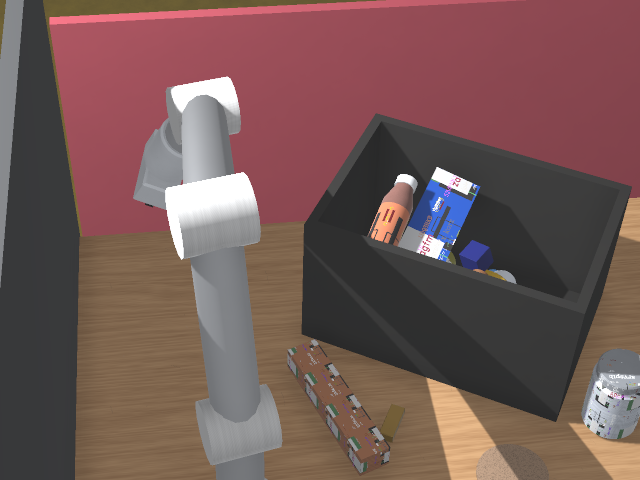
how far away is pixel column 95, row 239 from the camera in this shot 1.88m
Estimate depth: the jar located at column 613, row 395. 1.57m
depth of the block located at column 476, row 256 1.64m
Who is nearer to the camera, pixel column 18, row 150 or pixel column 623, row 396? Pixel column 18, row 150
